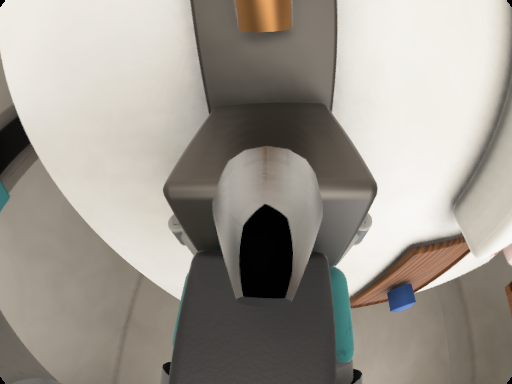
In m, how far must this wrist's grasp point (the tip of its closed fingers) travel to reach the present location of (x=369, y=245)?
0.141

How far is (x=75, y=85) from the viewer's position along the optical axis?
0.070 m

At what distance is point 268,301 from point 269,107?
58 millimetres

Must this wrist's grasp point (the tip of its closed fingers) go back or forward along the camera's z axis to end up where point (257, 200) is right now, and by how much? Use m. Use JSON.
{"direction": "back", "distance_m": 0.099}

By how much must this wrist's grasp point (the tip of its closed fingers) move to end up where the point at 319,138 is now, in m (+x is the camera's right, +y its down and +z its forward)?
(0.007, -0.005, -0.077)

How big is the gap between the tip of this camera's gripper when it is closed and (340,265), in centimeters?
16.4

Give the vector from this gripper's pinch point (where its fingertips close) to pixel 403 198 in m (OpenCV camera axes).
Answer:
(0.111, 0.013, 0.002)

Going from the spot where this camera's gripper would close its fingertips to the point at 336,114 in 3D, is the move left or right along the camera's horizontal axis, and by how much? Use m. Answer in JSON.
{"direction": "right", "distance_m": 0.032}

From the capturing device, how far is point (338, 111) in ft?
0.275

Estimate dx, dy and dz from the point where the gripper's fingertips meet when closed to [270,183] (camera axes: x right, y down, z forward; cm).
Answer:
(-0.7, 0.7, -9.9)

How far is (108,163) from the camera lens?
0.381 feet

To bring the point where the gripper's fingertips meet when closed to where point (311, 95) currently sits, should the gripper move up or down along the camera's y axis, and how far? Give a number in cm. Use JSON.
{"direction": "up", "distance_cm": 2.8}

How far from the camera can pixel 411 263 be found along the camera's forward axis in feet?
0.652

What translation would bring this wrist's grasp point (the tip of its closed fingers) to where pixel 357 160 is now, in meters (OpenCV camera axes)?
(0.013, 0.001, -0.084)

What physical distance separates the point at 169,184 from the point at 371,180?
1.53 inches

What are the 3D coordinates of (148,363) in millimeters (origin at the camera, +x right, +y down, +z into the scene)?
(-962, 1535, 1006)

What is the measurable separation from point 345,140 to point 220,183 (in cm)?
3.3

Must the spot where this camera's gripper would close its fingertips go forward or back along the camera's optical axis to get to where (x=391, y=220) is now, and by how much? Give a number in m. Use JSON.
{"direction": "forward", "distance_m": 0.022}

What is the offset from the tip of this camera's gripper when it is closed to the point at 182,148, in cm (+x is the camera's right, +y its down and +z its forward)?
(-5.2, -1.8, -1.4)

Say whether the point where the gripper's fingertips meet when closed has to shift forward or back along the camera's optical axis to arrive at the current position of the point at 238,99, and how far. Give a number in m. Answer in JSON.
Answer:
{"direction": "back", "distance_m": 0.054}
